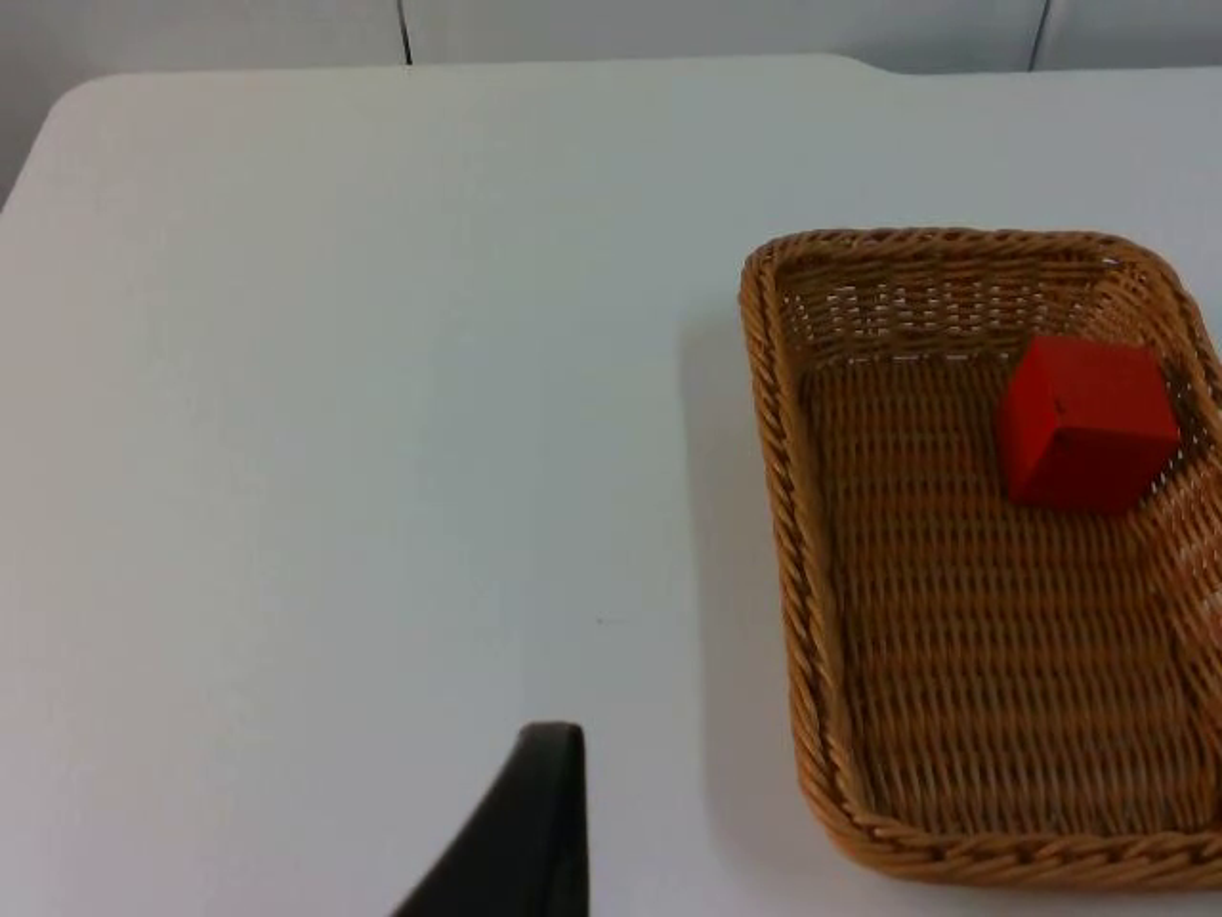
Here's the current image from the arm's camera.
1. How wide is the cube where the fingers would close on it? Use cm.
7.2 cm
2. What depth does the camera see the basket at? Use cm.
47.9 cm
